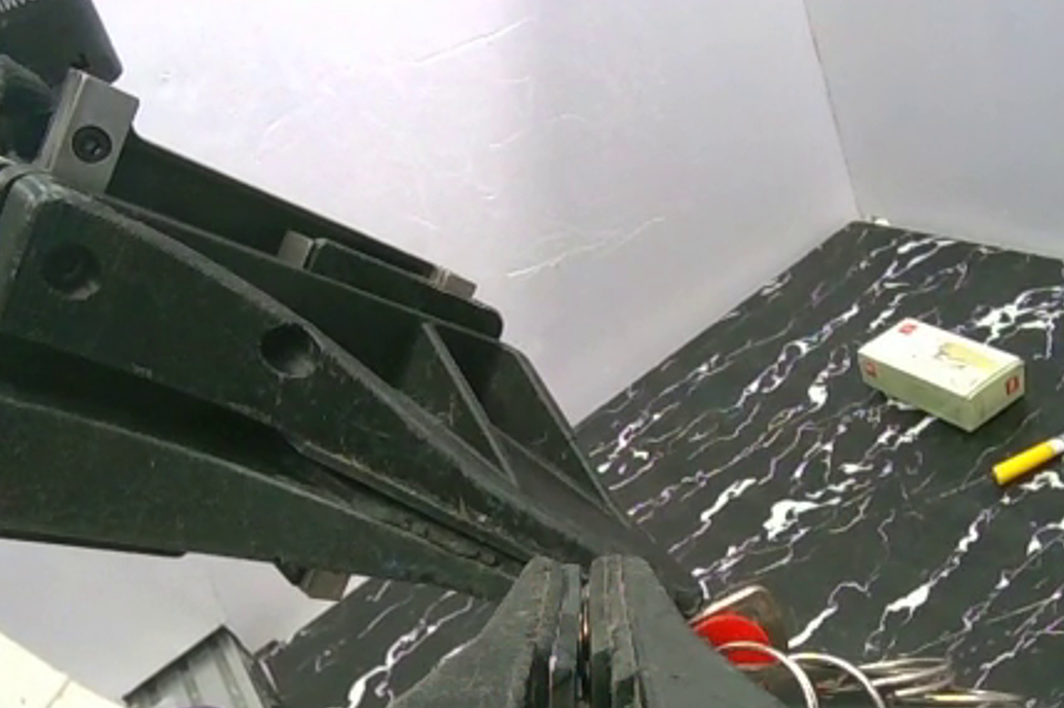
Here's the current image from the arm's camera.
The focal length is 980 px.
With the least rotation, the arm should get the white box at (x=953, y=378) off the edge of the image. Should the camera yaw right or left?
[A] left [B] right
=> A
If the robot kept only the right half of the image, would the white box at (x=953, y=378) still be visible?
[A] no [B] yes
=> B
